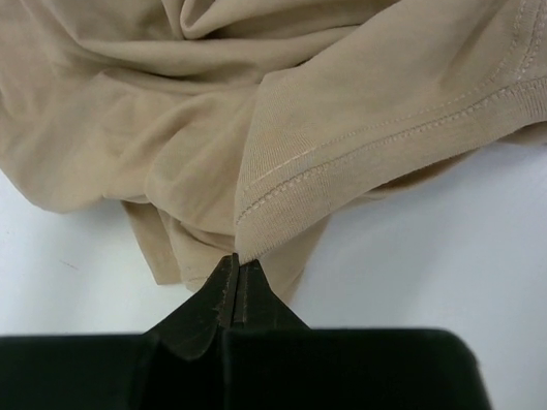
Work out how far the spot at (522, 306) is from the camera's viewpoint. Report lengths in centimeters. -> 23.1
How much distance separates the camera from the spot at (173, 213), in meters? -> 0.221
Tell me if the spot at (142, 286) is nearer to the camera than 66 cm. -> Yes.
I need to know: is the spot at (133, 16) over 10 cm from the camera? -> Yes.
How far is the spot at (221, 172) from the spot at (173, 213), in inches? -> 1.4
